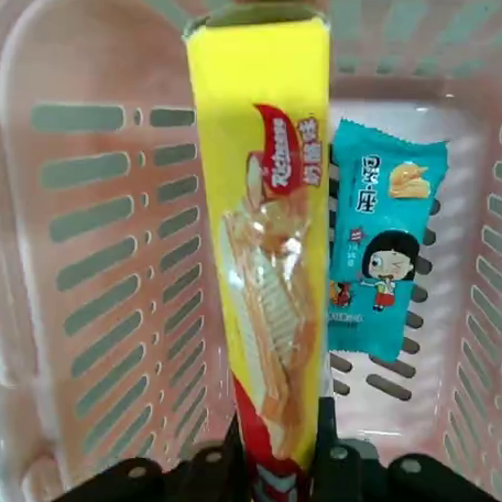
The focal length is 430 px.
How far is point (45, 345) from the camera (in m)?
0.134
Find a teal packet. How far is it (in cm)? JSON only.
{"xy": [391, 175], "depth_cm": 20.6}
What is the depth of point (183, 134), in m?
0.211
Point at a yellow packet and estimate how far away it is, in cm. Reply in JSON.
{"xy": [259, 66], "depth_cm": 9.8}
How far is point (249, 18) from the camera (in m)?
0.098
